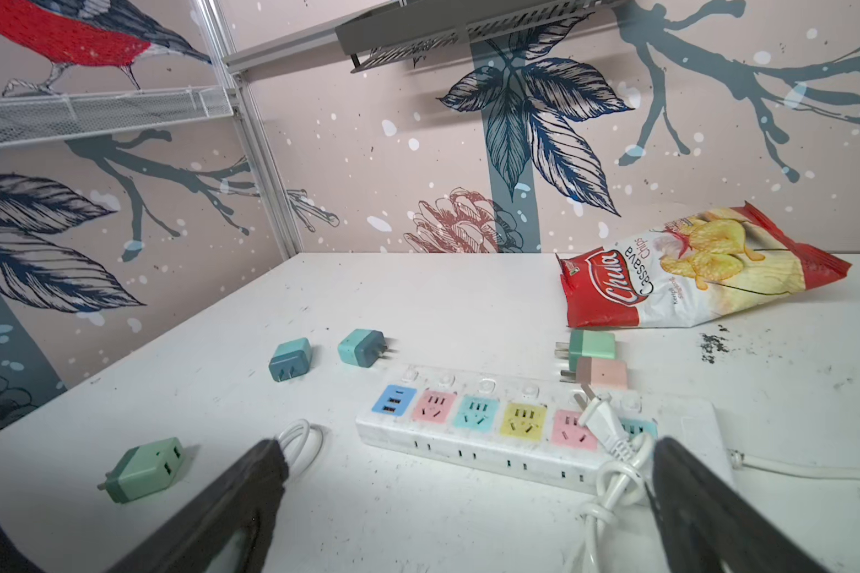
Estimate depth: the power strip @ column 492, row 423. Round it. 31 cm
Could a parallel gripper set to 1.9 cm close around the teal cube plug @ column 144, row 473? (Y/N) N
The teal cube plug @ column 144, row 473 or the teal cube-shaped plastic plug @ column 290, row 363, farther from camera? the teal cube-shaped plastic plug
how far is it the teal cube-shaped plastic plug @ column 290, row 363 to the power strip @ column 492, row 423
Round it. 28 cm
